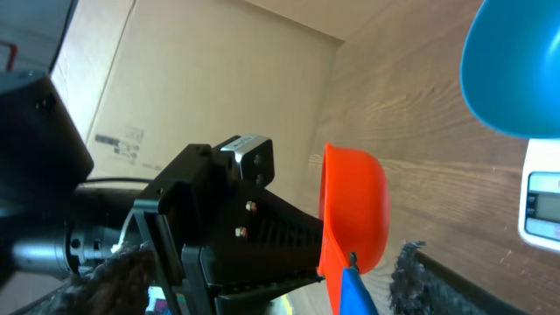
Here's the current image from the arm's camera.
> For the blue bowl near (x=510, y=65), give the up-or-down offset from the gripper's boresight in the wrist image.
Approximately 4.1 centimetres up.
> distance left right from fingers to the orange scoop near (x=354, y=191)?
For the orange scoop near (x=354, y=191): 3.0 centimetres right.
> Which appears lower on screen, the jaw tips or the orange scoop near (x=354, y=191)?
In the picture, the jaw tips appear lower than the orange scoop near (x=354, y=191).
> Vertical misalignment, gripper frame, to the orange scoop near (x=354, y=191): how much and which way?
I'd say 1.3 centimetres up.
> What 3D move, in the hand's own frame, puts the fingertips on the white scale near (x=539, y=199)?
Move the gripper 22.5 centimetres right, 6.4 centimetres down and 13.6 centimetres forward.
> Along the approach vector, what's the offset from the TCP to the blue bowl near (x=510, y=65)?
Roughly 19.1 centimetres ahead of the tips.
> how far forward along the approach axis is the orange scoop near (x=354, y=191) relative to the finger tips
Something like 2.3 centimetres.
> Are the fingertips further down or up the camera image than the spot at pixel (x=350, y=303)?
The fingertips are further up in the camera image.
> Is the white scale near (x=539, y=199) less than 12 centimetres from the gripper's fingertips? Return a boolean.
False
